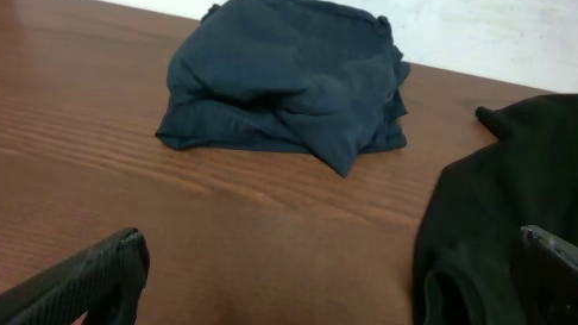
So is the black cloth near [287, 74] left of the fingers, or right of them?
Left.
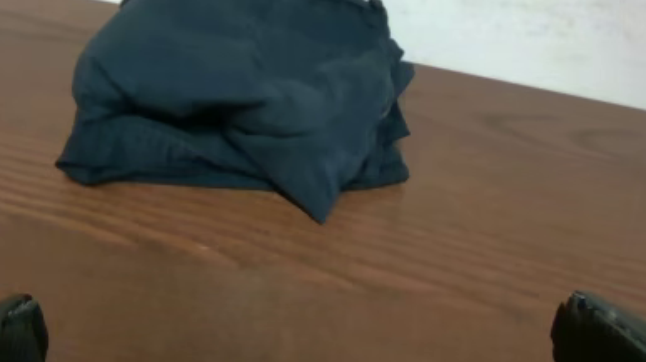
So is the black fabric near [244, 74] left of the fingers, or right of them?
Left.
